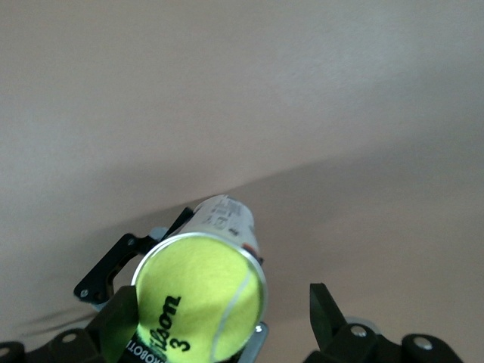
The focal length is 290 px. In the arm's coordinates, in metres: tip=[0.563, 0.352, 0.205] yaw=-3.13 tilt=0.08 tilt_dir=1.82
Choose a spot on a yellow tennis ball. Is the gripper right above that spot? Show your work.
Yellow tennis ball: pixel (200, 299)
Spot straight below the gripper: (224, 289)
Offset right in the image ~ -0.011 m
Offset up in the image ~ 0.006 m, ignoring height (the point only appears below the landing spot because of the viewpoint)
Image right, in the arm's axes = (cos(yaw), sin(yaw)) = (cos(-3.13), sin(-3.13)) = (-1.000, -0.012)
Image up, in the arm's axes = (-sin(yaw), cos(yaw)) = (0.012, -1.000)
Move = offset right * image right + offset up * image up = -0.011 * (-1.000, -0.012) + 0.006 * (0.012, -1.000) = (0.011, -0.006) m
Goal = tip + move = (0.563, 0.352) + (0.011, -0.006) = (0.574, 0.346) m
Distance to move = sqrt(0.011**2 + (-0.006)**2) = 0.013 m
Lined up (within 0.02 m)? 0.013 < 0.02, so yes
